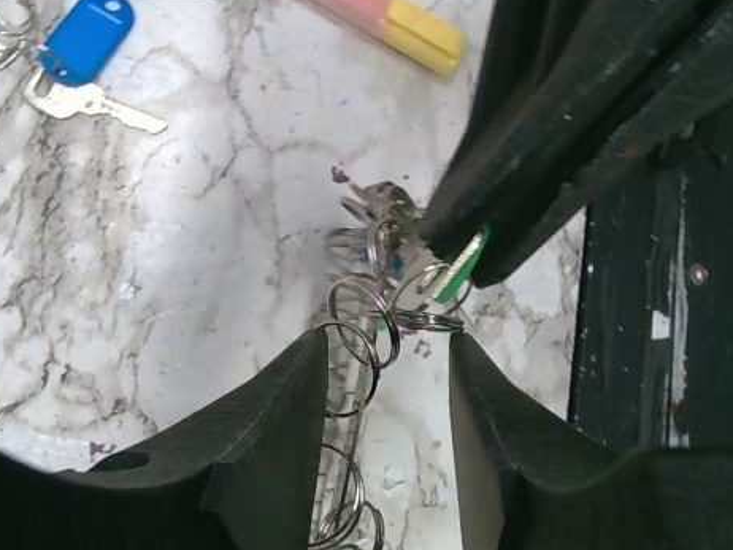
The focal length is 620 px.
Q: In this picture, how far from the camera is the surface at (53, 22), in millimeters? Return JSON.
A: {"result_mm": 266}
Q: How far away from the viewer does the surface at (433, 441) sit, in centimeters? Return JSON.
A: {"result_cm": 28.6}
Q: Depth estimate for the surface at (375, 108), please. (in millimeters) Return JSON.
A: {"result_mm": 306}
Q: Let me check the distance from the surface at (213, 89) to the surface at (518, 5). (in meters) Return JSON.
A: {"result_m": 0.176}
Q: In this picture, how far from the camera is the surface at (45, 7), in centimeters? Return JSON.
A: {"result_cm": 26.6}
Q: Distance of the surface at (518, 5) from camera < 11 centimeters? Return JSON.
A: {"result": false}
